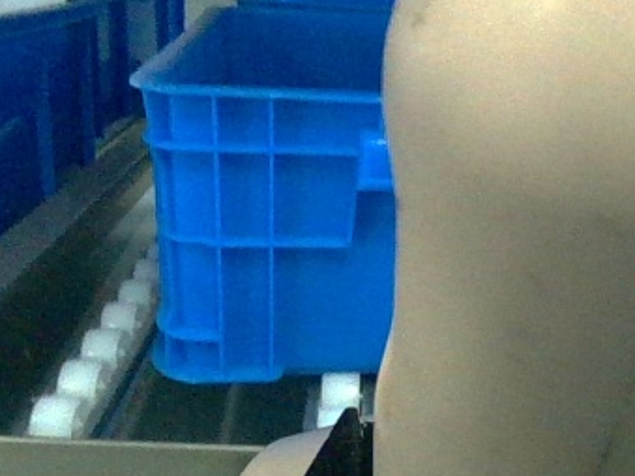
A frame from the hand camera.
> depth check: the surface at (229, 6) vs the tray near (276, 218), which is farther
surface at (229, 6)
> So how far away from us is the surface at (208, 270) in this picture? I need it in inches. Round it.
16
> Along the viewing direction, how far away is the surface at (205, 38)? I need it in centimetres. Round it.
66
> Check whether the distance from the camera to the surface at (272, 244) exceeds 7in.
yes
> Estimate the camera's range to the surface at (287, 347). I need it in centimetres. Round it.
42
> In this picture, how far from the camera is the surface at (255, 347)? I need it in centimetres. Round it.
43
